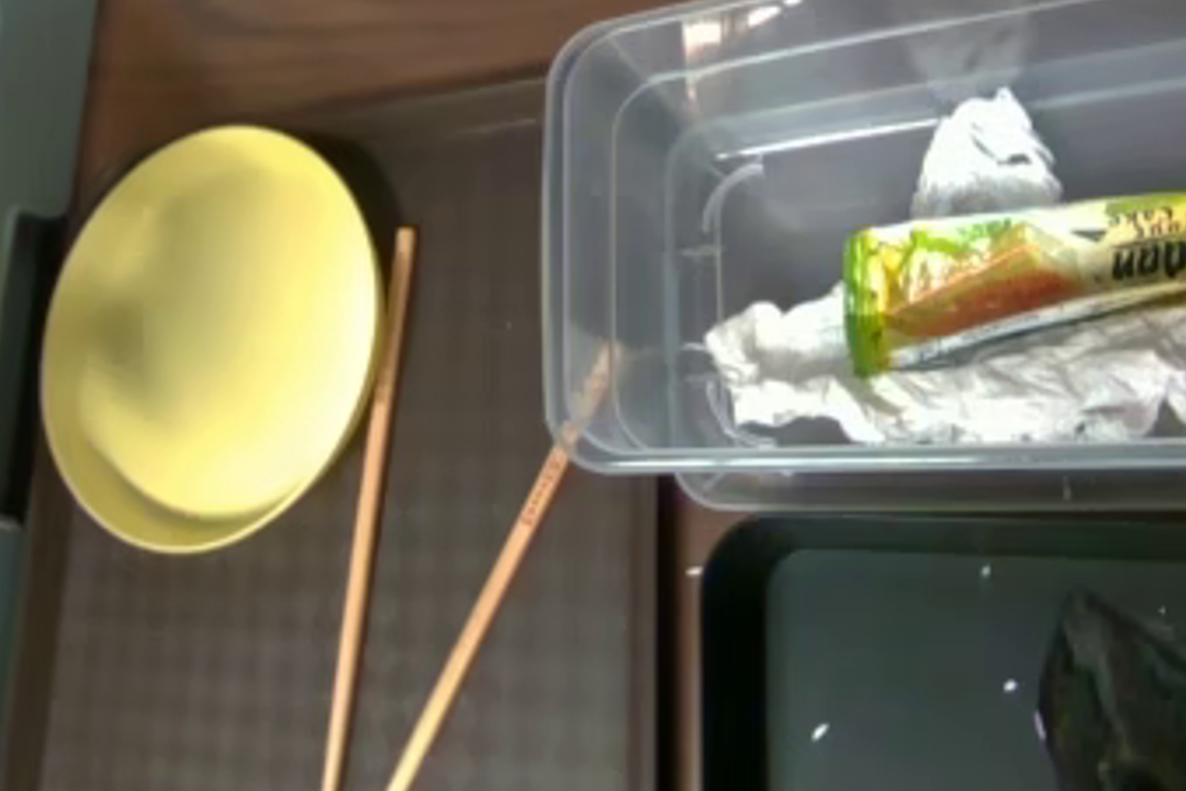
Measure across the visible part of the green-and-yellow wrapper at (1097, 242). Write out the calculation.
True size ~ 3.4 cm
Endpoints: (1090, 200), (1111, 317)
Size in the image = sqrt((1111 - 1090)**2 + (317 - 200)**2) = 119 px
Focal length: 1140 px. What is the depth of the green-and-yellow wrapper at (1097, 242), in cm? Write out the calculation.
Depth = focal length * true size / size in the image = 1140 * 3.4 / 119 = 32.6 cm
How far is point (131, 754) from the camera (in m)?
0.472
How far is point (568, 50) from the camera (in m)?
0.336
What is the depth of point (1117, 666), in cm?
8.5
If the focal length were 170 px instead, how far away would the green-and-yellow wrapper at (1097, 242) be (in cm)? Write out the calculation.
Depth = focal length * true size / size in the image = 170 * 3.4 / 119 = 4.9 cm
